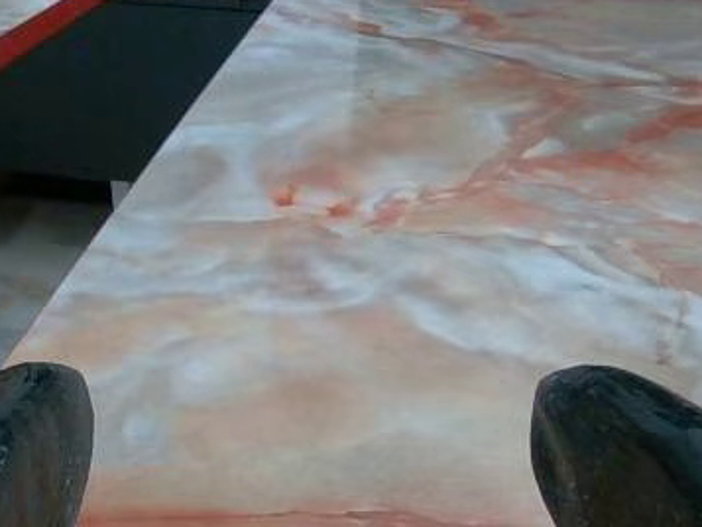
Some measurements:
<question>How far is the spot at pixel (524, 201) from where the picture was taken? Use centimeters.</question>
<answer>32.6 centimeters</answer>
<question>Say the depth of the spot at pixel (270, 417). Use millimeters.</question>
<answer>203 millimeters</answer>
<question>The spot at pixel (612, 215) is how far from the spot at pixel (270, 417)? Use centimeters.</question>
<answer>17.7 centimeters</answer>
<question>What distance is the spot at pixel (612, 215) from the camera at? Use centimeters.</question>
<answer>32.0 centimeters</answer>
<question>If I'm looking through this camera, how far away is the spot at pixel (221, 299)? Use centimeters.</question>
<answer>25.0 centimeters</answer>
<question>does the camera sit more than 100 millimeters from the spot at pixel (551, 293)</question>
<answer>yes</answer>
